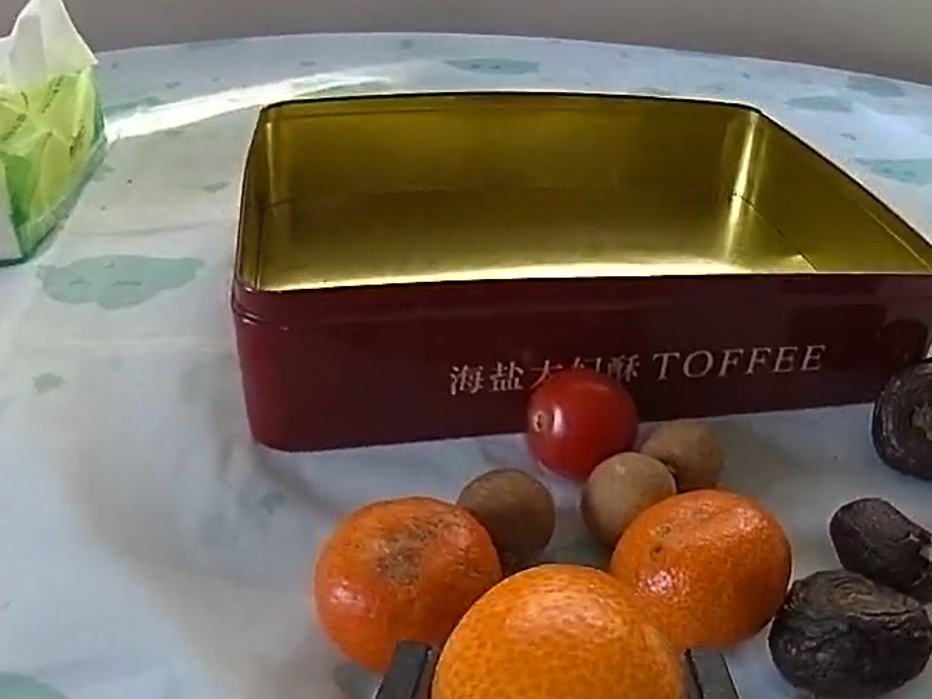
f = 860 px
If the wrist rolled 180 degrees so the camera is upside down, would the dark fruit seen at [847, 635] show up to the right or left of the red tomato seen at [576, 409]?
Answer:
left
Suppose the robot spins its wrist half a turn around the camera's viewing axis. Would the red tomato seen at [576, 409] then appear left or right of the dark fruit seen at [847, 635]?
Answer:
right
